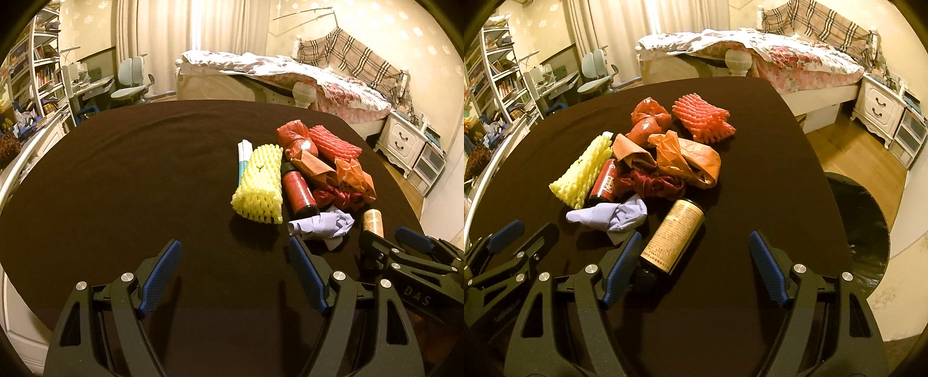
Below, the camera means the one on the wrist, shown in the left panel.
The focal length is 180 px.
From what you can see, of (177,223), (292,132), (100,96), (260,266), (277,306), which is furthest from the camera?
(100,96)

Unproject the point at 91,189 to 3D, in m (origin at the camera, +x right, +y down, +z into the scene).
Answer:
(-0.184, -0.008, 0.178)

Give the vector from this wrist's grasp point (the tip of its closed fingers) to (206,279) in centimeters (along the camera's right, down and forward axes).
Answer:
(-2.0, 2.9, -0.8)

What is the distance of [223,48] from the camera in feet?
6.939

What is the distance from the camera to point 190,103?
381 mm

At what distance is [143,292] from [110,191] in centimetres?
16.3

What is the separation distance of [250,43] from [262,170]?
3.299 m

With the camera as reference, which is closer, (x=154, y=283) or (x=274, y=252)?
(x=154, y=283)

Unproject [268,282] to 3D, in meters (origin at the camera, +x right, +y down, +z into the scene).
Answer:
(0.027, 0.067, 0.122)

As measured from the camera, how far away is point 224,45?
208.6 cm

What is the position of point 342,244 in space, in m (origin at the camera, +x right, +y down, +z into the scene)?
(0.105, 0.047, 0.144)

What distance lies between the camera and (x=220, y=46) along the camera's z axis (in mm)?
2087

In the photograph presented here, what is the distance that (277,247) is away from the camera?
14.4cm

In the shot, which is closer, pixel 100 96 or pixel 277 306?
pixel 277 306

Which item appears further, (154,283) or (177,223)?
(177,223)

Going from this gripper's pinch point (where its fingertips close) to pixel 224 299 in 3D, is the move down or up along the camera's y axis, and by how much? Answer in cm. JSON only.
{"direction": "down", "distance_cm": 4.1}

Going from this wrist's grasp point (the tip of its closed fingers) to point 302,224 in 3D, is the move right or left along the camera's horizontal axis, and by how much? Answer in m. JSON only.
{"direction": "right", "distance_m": 0.054}

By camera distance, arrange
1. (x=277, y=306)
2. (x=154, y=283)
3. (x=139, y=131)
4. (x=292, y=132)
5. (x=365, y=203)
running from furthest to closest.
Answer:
(x=139, y=131), (x=292, y=132), (x=365, y=203), (x=277, y=306), (x=154, y=283)

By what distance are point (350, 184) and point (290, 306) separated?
13.8cm

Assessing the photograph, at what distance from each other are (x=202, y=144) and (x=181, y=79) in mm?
1896

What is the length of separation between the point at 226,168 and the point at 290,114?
250mm

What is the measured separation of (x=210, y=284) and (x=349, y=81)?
6.599 ft

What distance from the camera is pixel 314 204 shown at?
0.149 metres

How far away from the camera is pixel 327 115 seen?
38.5cm

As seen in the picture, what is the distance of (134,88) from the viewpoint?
5.286ft

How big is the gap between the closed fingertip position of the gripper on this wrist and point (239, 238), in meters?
0.019

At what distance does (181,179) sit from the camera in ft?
0.641
